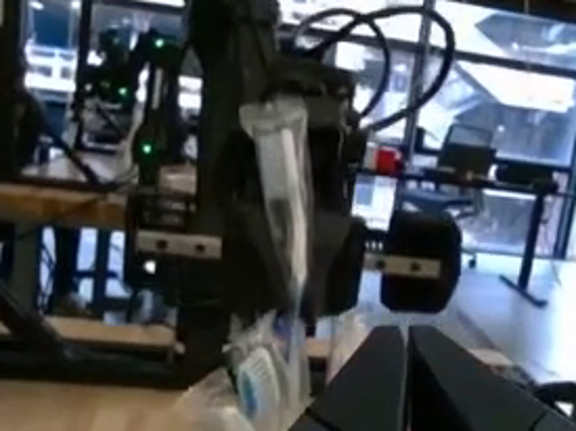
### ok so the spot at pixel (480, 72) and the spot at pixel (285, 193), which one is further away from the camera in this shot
the spot at pixel (480, 72)

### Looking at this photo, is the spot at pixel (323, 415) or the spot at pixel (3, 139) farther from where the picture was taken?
the spot at pixel (3, 139)

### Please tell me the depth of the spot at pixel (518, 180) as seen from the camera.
4.53 m

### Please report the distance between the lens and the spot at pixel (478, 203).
4.66 m

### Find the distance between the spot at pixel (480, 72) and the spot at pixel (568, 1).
0.78 m

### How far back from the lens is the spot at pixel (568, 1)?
4.67 m

